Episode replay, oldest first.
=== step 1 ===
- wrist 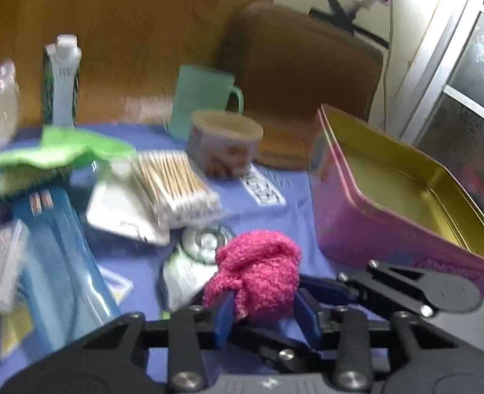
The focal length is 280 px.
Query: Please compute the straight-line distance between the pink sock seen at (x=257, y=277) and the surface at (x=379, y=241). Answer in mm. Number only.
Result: 128
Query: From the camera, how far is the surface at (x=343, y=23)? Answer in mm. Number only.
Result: 436
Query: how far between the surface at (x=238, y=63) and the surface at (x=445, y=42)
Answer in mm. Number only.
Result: 534
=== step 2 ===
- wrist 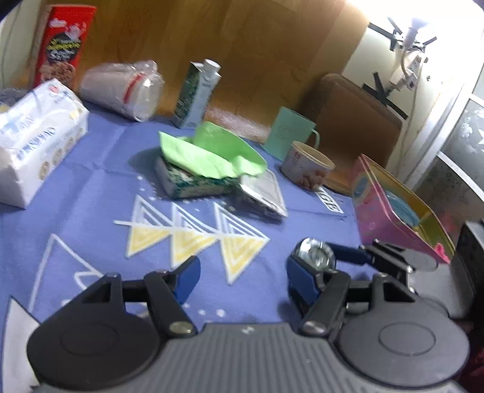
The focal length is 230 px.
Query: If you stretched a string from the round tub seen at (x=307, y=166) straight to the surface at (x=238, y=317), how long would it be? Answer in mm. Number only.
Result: 266
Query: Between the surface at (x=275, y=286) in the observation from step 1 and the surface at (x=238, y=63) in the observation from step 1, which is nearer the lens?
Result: surface at (x=275, y=286) in the observation from step 1
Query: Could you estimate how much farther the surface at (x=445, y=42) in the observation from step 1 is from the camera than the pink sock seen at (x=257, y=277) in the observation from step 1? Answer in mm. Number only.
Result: 342
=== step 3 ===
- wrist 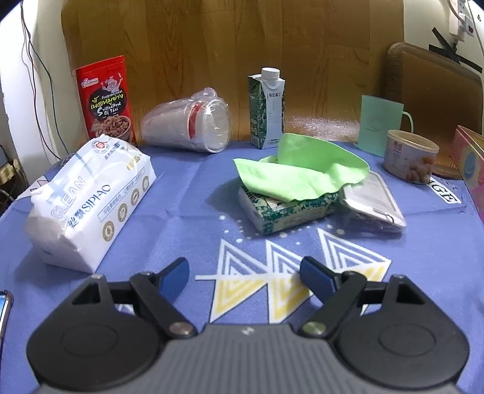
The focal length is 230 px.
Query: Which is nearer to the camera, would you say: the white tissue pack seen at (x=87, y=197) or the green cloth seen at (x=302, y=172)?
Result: white tissue pack
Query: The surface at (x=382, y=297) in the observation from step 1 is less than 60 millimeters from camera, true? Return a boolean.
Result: false
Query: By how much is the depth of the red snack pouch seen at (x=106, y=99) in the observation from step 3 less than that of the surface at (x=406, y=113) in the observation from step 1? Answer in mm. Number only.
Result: 326
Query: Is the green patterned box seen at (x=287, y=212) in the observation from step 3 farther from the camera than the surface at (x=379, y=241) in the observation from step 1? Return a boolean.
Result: false
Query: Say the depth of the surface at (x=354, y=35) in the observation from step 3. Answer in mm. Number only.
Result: 304
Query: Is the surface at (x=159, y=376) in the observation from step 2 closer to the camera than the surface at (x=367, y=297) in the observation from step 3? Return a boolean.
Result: true
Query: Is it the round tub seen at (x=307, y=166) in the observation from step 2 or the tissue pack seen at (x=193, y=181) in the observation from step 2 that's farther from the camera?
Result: round tub
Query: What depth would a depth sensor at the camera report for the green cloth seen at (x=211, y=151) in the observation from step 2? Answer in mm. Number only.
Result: 280
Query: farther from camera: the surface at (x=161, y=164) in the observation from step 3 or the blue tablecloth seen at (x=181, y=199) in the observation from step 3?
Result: surface at (x=161, y=164) in the observation from step 3
